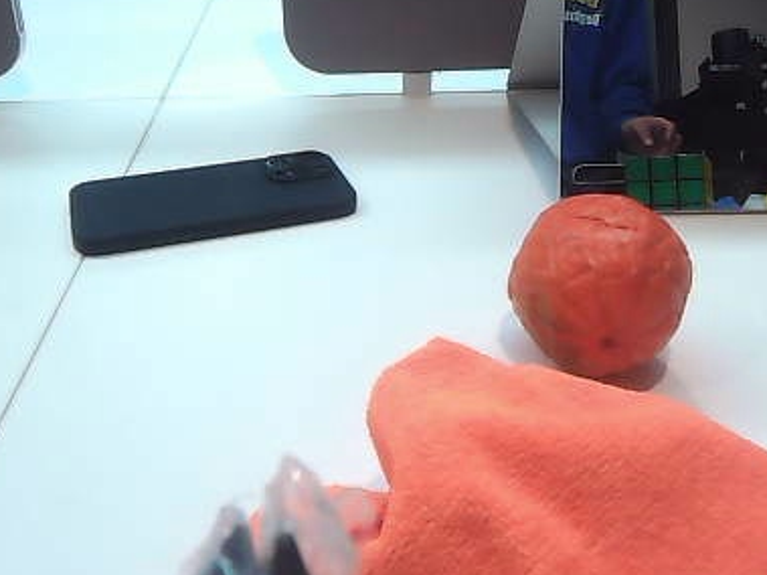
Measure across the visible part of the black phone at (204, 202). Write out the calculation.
Physical span ~ 16.2 cm
Edge pixels: (71, 221), (349, 182)
Apparent span = sqrt((349 - 71)**2 + (221 - 182)**2) = 281 px
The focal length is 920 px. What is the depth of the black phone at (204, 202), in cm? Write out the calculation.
Depth = focal length * physical span / apparent span = 920 * 16.2 / 281 = 53.0 cm
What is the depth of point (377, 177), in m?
0.582
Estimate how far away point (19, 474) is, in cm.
34.6
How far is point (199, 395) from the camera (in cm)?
38.6
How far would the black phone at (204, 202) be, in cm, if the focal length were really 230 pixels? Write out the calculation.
Depth = focal length * physical span / apparent span = 230 * 16.2 / 281 = 13.3 cm
